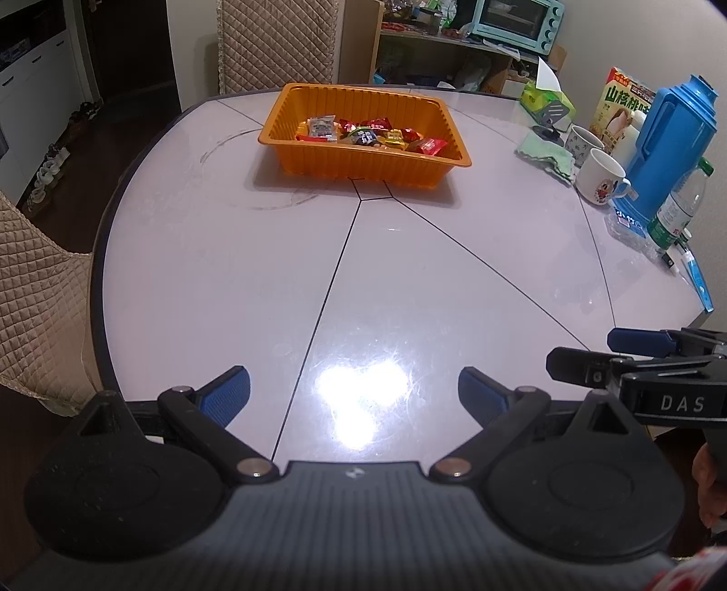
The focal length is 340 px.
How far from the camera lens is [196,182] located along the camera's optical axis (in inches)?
16.97

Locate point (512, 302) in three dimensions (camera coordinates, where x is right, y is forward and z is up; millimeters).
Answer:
(185, 368, -18)

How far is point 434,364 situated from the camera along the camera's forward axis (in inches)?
12.43

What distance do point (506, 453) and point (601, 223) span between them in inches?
24.29

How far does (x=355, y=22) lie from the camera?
3.381 feet

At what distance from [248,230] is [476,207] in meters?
0.31

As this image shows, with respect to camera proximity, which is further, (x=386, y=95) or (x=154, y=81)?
(x=154, y=81)

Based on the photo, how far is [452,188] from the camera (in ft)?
1.56

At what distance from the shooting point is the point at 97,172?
60.78 inches

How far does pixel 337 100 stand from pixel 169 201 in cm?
32.3

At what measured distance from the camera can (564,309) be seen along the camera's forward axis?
370mm

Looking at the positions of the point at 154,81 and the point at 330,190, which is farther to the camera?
the point at 154,81

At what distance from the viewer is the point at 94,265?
0.34 m

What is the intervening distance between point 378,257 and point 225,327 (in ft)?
0.60

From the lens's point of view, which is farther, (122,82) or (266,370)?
(122,82)

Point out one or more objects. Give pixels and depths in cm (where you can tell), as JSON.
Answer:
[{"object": "snack box", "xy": [623, 105]}, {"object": "blue thermos", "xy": [668, 137]}, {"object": "green cloth", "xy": [545, 155], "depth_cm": 54.9}, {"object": "water bottle", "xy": [677, 209]}, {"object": "tissue pack", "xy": [545, 102], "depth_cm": 65.2}, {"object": "orange tray", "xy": [318, 162], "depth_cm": 42.6}]

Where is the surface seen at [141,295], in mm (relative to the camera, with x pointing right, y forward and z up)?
(-235, 322, -9)

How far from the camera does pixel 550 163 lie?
547 mm
